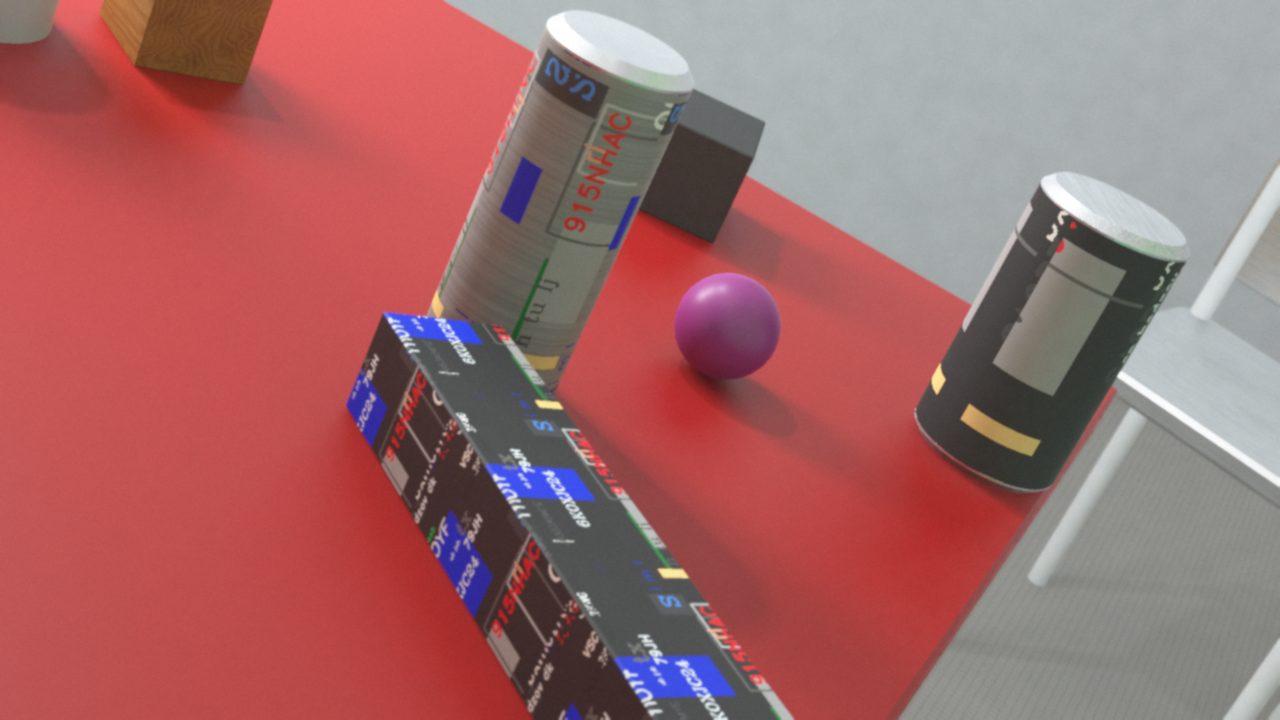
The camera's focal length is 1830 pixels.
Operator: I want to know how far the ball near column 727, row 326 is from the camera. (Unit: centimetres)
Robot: It's about 71.5 cm away.
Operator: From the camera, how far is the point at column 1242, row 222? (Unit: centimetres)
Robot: Roughly 242.6 cm.
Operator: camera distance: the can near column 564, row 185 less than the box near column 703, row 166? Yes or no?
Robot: yes
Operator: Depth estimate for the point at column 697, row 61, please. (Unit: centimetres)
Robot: That's 319.5 cm.
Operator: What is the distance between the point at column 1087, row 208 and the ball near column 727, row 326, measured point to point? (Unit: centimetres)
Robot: About 14.8 cm apart.
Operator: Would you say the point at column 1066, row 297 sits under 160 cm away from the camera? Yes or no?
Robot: yes
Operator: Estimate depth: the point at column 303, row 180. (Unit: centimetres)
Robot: It's 74.5 cm away.
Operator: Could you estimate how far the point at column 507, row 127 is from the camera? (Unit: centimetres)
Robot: 61.4 cm or so.
